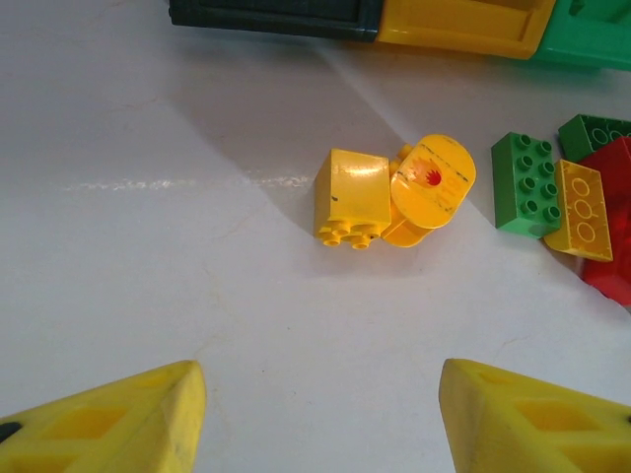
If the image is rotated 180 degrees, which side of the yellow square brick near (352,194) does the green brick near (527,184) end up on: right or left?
left

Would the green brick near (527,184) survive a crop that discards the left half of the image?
yes

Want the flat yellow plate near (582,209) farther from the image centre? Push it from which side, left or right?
left

